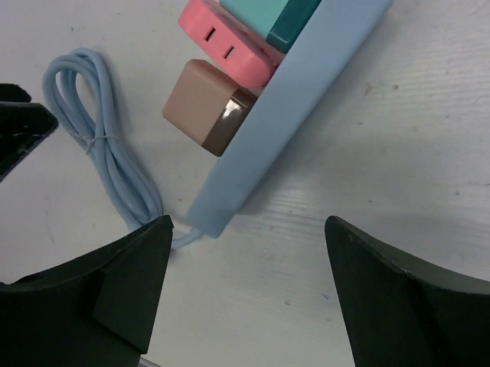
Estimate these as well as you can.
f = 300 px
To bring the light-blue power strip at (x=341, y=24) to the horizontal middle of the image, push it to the left.
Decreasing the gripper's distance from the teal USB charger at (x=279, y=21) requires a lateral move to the right.
